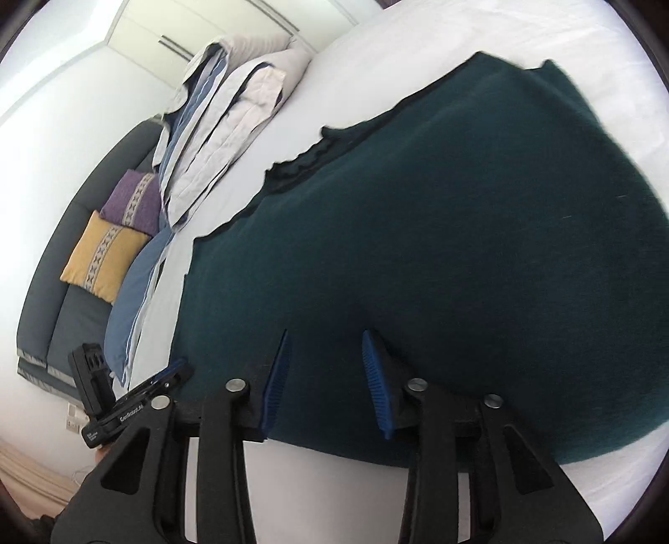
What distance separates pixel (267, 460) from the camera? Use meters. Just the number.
0.129

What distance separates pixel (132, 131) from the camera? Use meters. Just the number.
1.281

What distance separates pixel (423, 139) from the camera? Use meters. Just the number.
0.144

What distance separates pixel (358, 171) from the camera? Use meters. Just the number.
0.172

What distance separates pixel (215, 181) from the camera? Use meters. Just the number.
0.698

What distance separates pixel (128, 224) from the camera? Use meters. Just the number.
1.045

